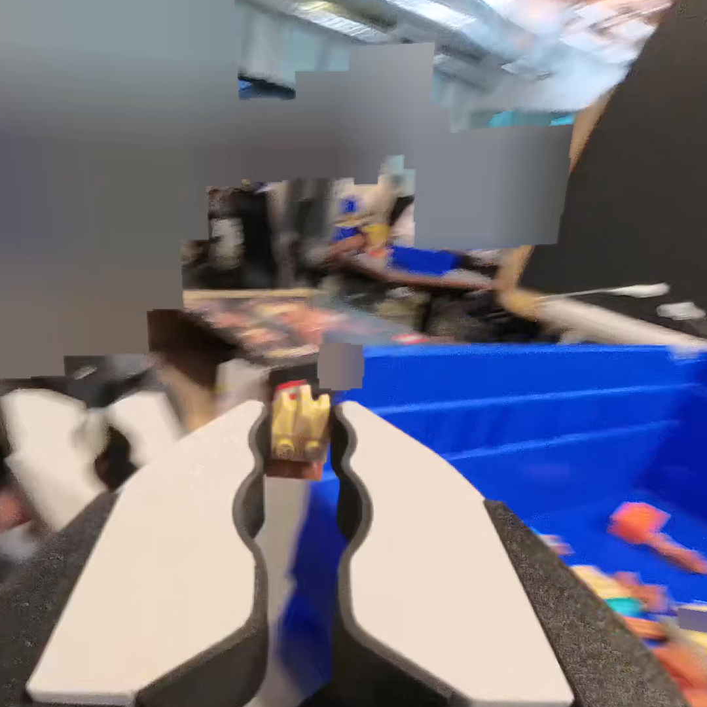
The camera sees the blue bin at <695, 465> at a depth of 35.7 centimetres.
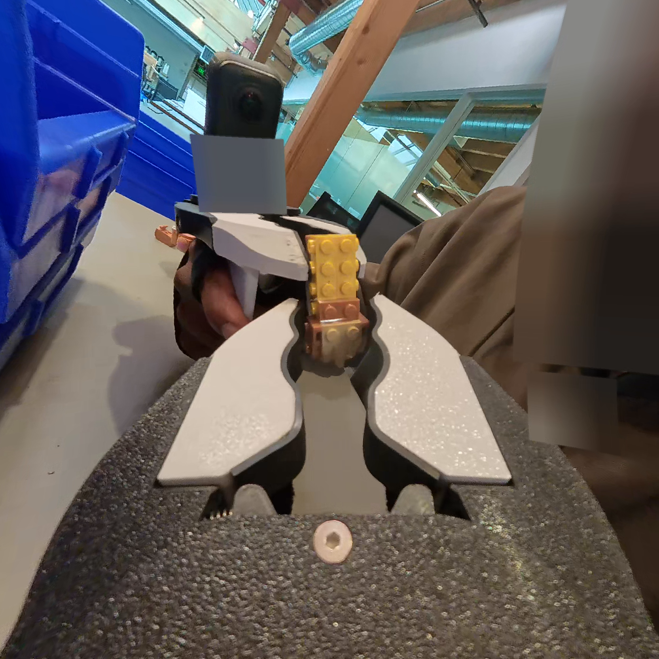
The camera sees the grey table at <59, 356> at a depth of 19.4 centimetres.
